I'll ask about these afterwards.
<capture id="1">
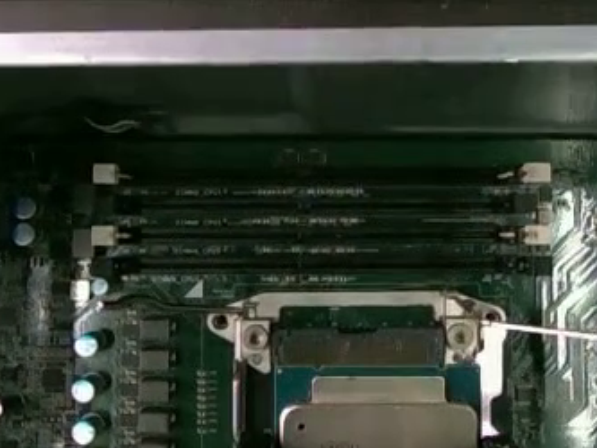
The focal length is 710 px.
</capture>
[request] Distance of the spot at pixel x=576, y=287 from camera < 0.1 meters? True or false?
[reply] False.
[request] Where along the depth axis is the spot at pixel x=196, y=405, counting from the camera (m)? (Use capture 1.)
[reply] The estimated depth of the spot at pixel x=196, y=405 from the camera is 0.25 meters.
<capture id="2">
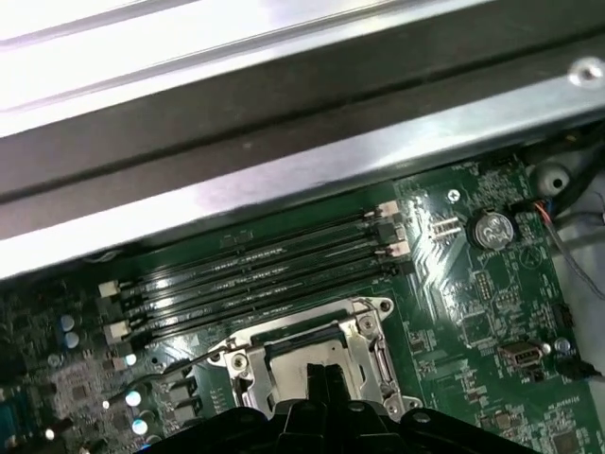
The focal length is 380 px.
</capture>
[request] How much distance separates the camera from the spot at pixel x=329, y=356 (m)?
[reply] The spot at pixel x=329, y=356 appears at a camera distance of 0.19 meters.
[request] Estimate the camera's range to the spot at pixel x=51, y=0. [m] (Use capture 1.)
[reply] The distance from the camera to the spot at pixel x=51, y=0 comes out to 0.10 meters.
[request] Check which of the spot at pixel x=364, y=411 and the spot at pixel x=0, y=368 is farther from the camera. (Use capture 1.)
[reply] Between the spot at pixel x=364, y=411 and the spot at pixel x=0, y=368, the one lying at greater depth is the spot at pixel x=0, y=368.
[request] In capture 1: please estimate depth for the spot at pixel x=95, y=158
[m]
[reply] Seen from the camera, the spot at pixel x=95, y=158 lies at a depth of 0.25 meters.
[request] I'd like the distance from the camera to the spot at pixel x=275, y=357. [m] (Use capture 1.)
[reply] From the lens, the spot at pixel x=275, y=357 is about 0.25 meters away.
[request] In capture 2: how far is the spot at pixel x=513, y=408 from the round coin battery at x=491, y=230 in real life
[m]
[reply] Taking depth into account, the round coin battery at x=491, y=230 and the spot at pixel x=513, y=408 are 0.10 meters apart.
